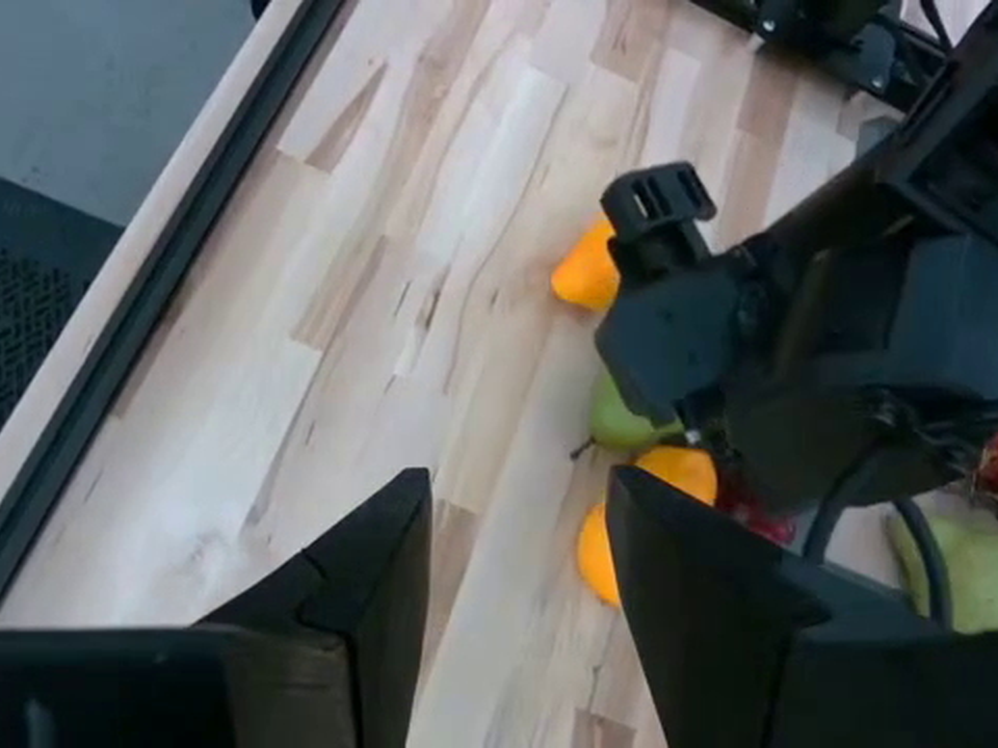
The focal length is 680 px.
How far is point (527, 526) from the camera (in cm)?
42.0
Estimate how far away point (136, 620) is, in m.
0.36
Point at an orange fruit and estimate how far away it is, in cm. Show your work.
Pixel: (591, 547)
Edges: (589, 511), (601, 600)
Size in pixels = sqrt((601 - 589)^2 + (600 - 511)^2) = 90 px
Physical size ≈ 5.1 cm
Distance from the camera = focal length * physical size / size in pixels = 680 * 5.1 / 90 = 38.5 cm
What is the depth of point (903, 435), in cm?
19.1
